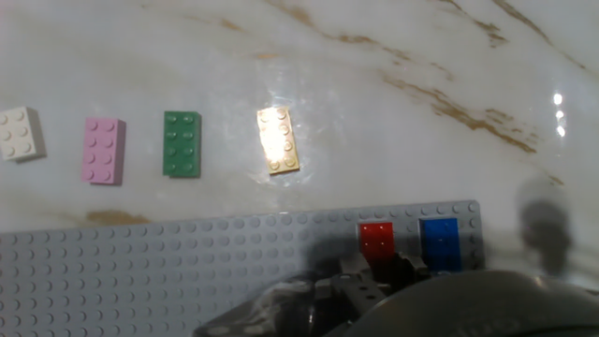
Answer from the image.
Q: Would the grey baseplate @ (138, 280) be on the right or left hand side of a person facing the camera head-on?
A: right
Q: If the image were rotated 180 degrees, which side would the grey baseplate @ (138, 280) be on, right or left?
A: right
